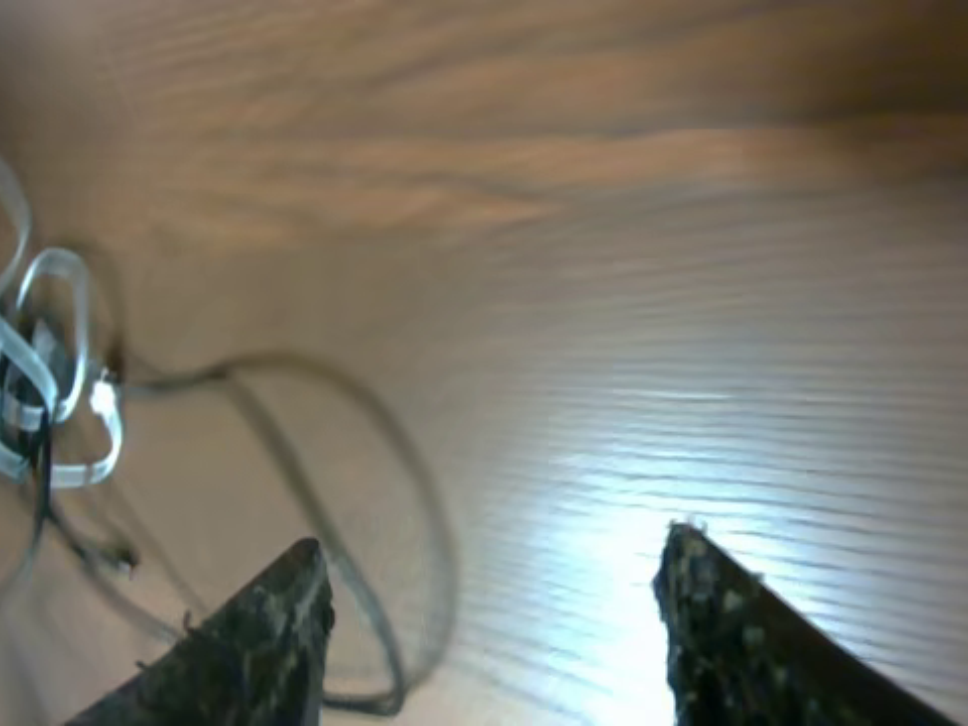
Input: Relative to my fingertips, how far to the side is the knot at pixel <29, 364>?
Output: 26.2 cm left, roughly.
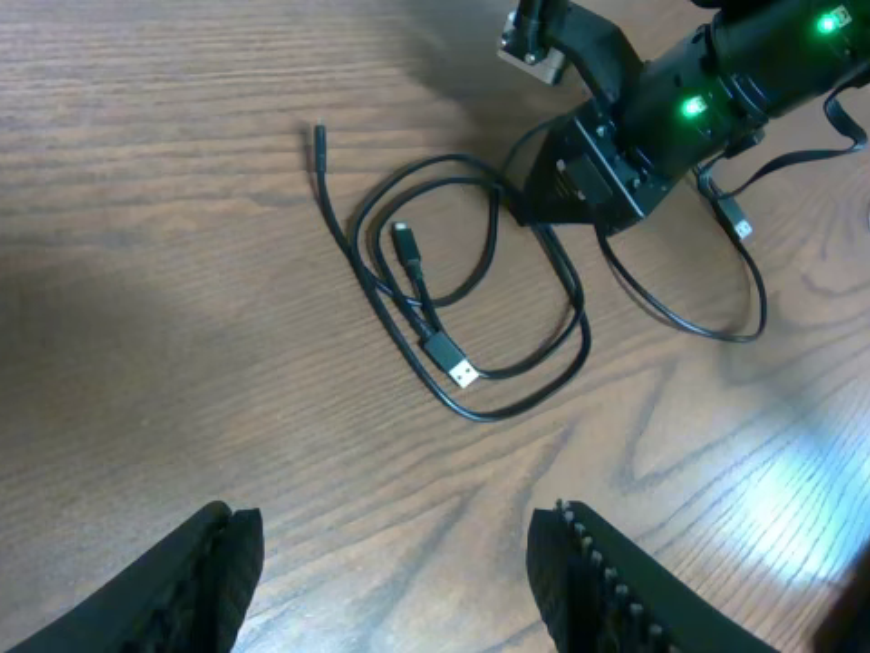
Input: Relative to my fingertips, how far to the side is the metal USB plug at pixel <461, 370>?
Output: 3.5 cm right, roughly.
